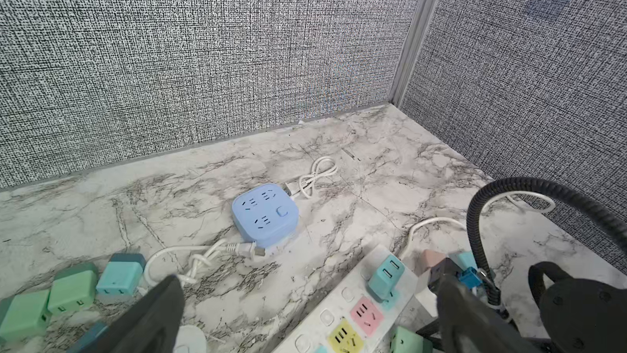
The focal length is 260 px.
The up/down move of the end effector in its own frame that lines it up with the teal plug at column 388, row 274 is 8.1 inches down.
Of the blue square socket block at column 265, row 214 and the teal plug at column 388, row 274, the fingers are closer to the teal plug.
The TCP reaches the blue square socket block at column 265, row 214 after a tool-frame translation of 2.5 inches to the left, 8.2 inches down and 10.5 inches forward.
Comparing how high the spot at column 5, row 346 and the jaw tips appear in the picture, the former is lower.
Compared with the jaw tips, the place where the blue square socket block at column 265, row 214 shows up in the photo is higher.
